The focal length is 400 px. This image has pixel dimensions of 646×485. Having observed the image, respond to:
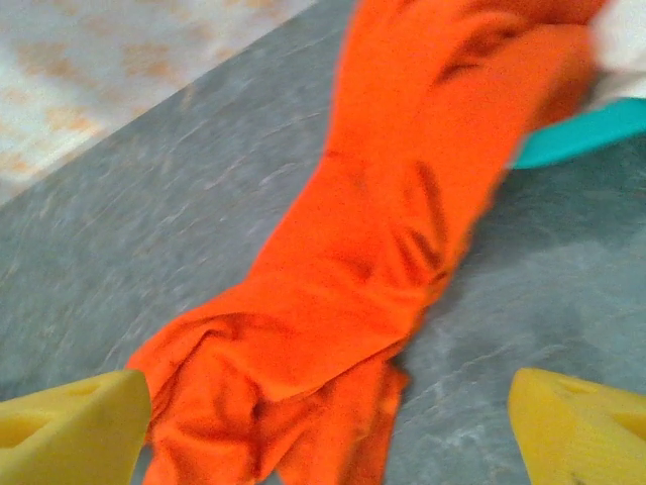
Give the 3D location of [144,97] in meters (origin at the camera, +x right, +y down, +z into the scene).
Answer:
(-0.210, -0.163, 0.451)

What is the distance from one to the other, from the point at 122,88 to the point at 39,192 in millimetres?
227

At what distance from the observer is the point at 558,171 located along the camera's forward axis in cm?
23.8

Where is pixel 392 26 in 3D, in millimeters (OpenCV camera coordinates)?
(29, -95, 176)

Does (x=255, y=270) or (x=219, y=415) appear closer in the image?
(x=219, y=415)

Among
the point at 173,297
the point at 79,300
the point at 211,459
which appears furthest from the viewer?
the point at 79,300

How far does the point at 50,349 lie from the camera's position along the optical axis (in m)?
0.463

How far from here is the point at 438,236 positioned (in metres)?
0.200

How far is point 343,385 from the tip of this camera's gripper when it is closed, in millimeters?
170

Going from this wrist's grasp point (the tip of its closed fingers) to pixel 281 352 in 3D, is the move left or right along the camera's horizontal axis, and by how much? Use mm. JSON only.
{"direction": "left", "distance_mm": 32}

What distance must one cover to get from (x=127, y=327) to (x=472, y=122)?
1.274ft

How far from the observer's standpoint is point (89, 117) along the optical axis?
475 mm

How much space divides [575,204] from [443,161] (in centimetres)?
12.3

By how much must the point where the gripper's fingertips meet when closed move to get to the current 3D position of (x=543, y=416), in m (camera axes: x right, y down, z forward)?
(0.044, 0.001, -0.013)

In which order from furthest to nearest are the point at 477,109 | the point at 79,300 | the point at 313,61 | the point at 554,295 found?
the point at 79,300, the point at 313,61, the point at 554,295, the point at 477,109

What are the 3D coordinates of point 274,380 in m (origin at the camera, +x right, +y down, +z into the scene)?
(-0.036, 0.097, 0.269)

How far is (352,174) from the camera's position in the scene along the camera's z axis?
295mm

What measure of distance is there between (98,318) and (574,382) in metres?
0.464

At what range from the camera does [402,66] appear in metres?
0.166

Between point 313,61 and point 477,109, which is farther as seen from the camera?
point 313,61

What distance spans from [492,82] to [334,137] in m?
0.152

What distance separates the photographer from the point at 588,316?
21.7cm

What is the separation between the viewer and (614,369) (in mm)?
208

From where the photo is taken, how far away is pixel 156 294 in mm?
391

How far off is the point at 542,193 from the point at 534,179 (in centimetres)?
1.0

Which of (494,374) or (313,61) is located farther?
(313,61)

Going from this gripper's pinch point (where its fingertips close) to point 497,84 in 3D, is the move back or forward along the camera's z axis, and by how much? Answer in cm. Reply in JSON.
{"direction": "forward", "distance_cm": 5.2}
